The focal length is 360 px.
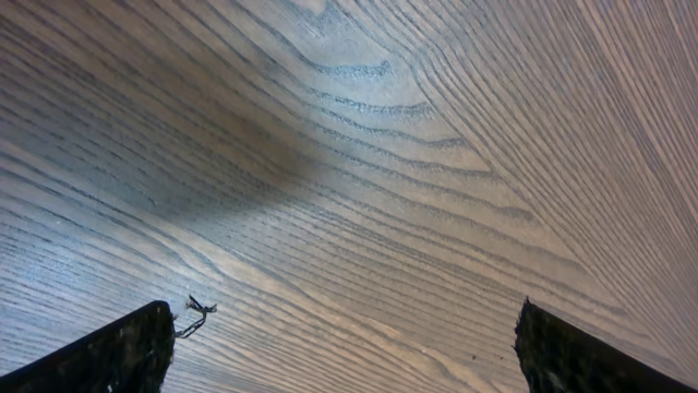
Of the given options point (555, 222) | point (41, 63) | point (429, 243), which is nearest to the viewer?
point (41, 63)

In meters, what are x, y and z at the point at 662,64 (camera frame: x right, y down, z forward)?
(0.197, -0.083, 0.222)

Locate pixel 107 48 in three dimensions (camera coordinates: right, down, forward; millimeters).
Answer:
(-92, -56, 133)

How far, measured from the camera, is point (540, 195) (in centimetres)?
23.4

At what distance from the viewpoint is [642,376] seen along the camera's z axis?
60 millimetres

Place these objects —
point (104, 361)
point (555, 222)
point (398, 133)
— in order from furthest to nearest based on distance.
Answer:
point (555, 222) → point (398, 133) → point (104, 361)

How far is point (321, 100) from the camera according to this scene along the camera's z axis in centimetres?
16.6

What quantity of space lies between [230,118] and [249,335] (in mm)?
125

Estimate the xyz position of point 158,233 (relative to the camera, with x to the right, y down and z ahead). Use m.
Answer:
(-0.090, 0.017, 0.166)

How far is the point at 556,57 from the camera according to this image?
0.642 ft

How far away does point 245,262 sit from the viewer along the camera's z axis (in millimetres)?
186

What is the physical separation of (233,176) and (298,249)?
5.3cm

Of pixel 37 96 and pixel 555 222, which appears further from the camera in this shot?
pixel 555 222

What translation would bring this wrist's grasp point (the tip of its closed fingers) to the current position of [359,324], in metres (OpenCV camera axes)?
(0.007, 0.049, 0.134)

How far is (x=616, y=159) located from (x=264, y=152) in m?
0.237

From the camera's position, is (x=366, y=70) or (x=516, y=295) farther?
(x=516, y=295)

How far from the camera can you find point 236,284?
0.623 feet

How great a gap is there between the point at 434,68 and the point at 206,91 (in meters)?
0.108

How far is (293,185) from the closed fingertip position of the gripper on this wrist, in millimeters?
96

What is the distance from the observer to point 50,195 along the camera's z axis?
147mm

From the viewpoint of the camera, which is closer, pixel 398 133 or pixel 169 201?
pixel 169 201

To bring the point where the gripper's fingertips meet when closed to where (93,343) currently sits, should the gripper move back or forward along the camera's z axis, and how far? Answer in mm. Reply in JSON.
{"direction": "back", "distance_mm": 27}

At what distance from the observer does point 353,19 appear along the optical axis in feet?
0.512

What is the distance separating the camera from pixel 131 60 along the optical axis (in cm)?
13.7

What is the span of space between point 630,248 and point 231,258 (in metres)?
0.311

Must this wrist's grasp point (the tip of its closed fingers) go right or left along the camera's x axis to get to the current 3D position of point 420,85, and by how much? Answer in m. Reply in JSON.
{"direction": "right", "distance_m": 0.036}

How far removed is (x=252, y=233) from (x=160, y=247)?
0.141 ft
